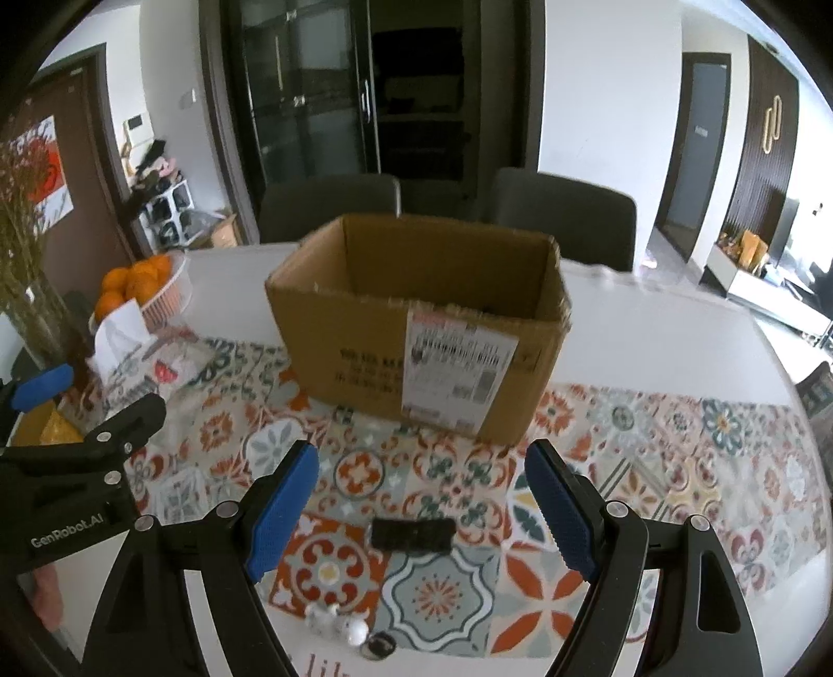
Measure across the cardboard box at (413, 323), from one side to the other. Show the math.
True size ≈ 20.5 cm
Opposite edges: (392, 418), (437, 218)
Size in pixels = √((437 - 392)² + (418 - 218)²) = 205 px
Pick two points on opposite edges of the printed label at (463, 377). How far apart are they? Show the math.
True size ≈ 7.4 cm
Opposite edges: (404, 360), (499, 387)
Size in pixels = √((499 - 404)² + (387 - 360)²) = 99 px
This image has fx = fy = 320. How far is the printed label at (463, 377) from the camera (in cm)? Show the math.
Depth = focal length × true size / size in pixels = 320 × 7.4 / 99 = 23.9 cm
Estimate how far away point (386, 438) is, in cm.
31.2
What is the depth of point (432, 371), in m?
0.244
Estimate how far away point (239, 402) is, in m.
0.345
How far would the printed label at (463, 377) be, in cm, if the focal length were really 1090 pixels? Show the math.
Depth = focal length × true size / size in pixels = 1090 × 7.4 / 99 = 81.5 cm
